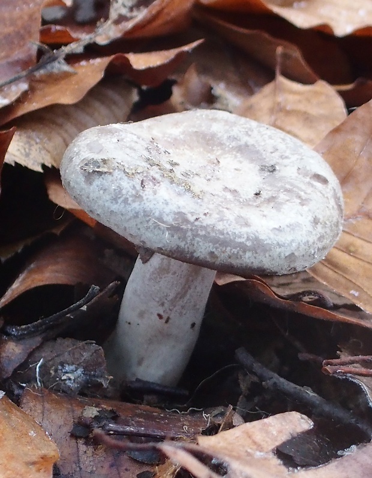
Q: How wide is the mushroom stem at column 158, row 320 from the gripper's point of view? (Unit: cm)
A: 1.8 centimetres
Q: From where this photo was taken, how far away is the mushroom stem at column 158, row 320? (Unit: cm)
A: 16.7 centimetres
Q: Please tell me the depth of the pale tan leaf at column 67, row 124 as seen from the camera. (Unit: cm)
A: 18.2 centimetres
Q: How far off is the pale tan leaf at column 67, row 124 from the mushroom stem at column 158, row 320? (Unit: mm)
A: 53 millimetres
